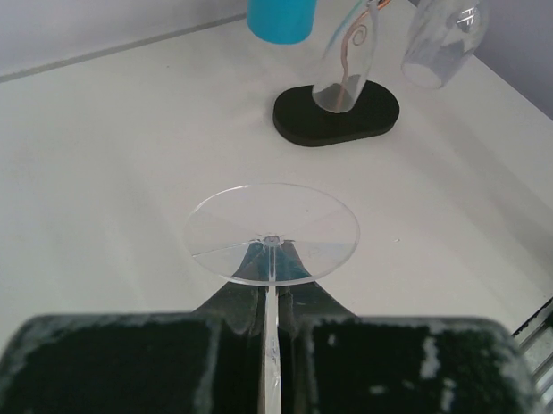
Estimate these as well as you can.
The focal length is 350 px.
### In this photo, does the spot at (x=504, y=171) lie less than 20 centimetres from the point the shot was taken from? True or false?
False

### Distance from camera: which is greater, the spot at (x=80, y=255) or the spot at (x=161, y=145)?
The spot at (x=161, y=145) is farther.

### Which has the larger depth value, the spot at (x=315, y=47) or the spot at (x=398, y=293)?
The more distant is the spot at (x=315, y=47).

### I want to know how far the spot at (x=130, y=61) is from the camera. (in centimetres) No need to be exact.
About 60 centimetres.

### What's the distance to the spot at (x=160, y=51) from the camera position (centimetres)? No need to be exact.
It's roughly 62 centimetres from the lens.

